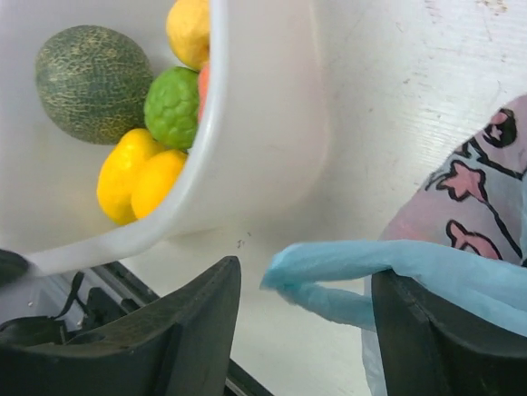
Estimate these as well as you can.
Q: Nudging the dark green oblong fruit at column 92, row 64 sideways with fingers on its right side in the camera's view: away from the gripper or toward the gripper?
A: away from the gripper
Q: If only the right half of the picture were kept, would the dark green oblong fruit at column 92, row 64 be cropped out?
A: yes
